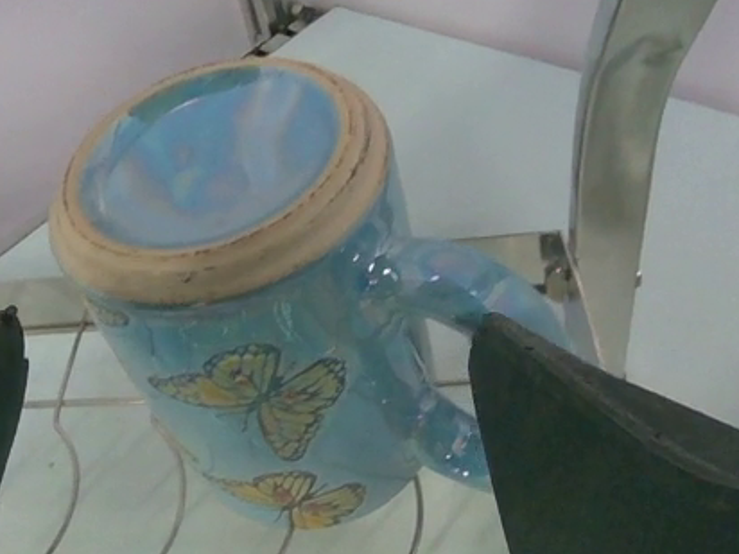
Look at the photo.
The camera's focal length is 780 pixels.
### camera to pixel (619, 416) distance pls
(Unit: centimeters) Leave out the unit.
9.7

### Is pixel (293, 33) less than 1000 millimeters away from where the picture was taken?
yes

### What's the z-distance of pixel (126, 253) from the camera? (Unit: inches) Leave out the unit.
6.5

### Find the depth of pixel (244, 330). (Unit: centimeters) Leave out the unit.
16.7

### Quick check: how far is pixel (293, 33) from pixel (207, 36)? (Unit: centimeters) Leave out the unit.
6.4

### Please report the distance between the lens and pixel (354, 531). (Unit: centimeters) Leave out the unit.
24.5

